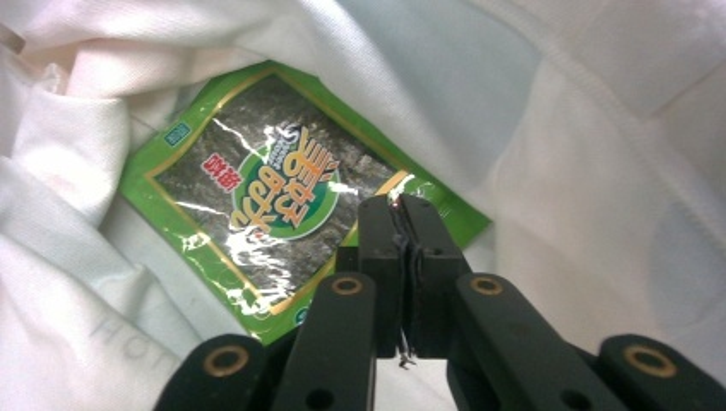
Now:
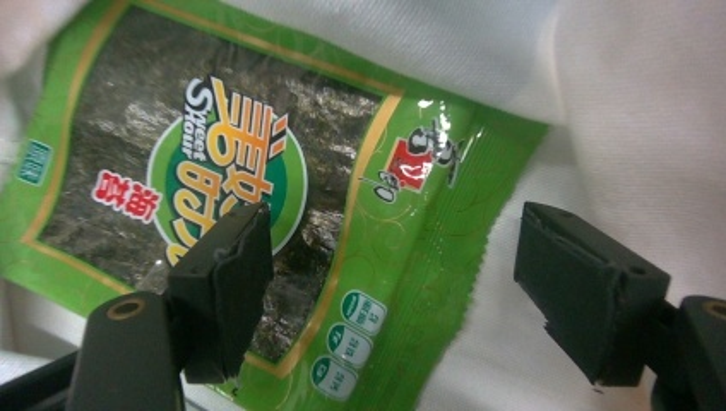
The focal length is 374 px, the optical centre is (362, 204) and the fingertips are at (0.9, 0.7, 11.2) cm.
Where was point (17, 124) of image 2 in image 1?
[172, 110]
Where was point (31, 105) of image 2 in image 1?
[186, 103]
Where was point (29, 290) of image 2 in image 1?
[132, 204]
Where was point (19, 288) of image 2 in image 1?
[123, 201]
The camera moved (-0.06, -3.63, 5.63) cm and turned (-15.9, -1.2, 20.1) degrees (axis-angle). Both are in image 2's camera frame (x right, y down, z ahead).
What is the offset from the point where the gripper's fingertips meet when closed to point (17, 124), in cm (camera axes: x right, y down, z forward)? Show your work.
Same point in image 1: (172, 110)
Lens distortion: small
With the camera's turn undone = (172, 110) rotated by (15.9, 1.2, -20.1) degrees = (124, 72)
Shift in x = 124 − 17 = 107 px
Pixels from centre = 124 − 362 = -238 px
Depth = (focal length × move right − pixels from centre × move ahead) ÷ shift = (374 × (-0.06) − (-238) × 5.63) ÷ 107 = (-22.44 − (-1339.94)) ÷ 107 = 1317.5 ÷ 107 = 12.3 cm
Right of the camera ≈ -11.5 cm
Down from the camera ≈ -2.7 cm
Offset = (right, down, depth) − fingertips = (-11.5, -2.7, 12.3) − (0.9, 0.7, 11.2) = (-12.4, -3.4, 1.1) cm
Between the fingers? no
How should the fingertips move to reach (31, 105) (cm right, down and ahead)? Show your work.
Same point in image 1: (186, 103)
Lens distortion: small
With the camera's turn undone = (186, 103) rotated by (15.9, 1.2, -20.1) degrees = (134, 59)
Shift in x = 134 − 31 = 103 px
Pixels from centre = 134 − 362 = -228 px
Depth = (focal length × move right − pixels from centre × move ahead) ÷ shift = (374 × (-0.06) − (-228) × 5.63) ÷ 103 = (-22.44 − (-1283.64)) ÷ 103 = 1261.2 ÷ 103 = 12.2 cm
Right of the camera = (x − centre x) × depth ÷ focal length = (31 − 362) × 12.2 ÷ 374 = -10.8 cm
Down from the camera = (y − centre y) × depth ÷ focal length = (105 − 204) × 12.2 ÷ 374 = -3.2 cm
Offset = (right, down, depth) − fingertips = (-10.8, -3.2, 12.2) − (0.9, 0.7, 11.2) = (-11.7, -3.9, 1.0) cm
Between the fingers? no
